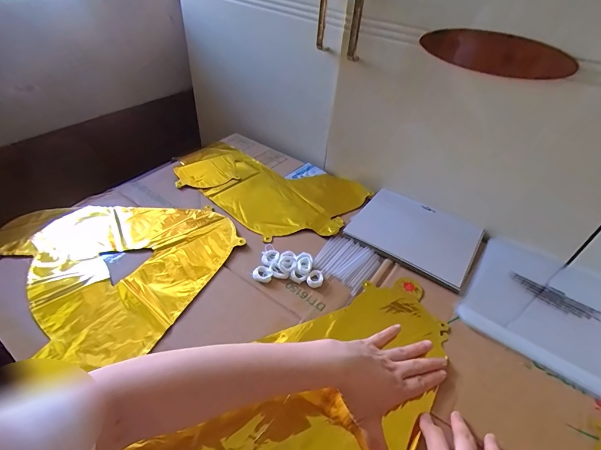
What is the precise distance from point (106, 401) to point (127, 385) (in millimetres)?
17

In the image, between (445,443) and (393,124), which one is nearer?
(445,443)

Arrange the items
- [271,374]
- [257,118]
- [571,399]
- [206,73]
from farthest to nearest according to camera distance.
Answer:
[257,118] > [206,73] > [571,399] > [271,374]

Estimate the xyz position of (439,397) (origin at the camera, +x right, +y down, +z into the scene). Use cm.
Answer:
(15.9, 19.8, 38.8)

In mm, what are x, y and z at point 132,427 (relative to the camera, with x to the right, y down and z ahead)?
(-132, 159, 260)

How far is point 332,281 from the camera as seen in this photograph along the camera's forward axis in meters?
0.50

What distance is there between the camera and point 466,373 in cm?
41.5

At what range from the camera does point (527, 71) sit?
1.508 feet

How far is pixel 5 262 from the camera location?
0.49 meters

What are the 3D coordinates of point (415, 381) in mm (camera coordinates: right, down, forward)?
(129, 177, 383)

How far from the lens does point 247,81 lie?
1.21 meters

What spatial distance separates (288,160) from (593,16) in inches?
41.61

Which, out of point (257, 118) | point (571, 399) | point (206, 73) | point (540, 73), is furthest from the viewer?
point (257, 118)

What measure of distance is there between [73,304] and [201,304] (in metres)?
0.17

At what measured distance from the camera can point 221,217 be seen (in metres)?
0.57

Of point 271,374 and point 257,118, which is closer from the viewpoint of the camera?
point 271,374

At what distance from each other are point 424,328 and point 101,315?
42.4 centimetres

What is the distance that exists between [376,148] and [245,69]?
69.2 centimetres

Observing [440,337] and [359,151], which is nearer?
[440,337]

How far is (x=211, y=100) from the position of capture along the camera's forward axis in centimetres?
130.1

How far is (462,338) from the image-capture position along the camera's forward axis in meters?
0.45

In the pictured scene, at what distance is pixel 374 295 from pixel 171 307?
0.920 feet

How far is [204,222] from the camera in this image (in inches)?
22.25
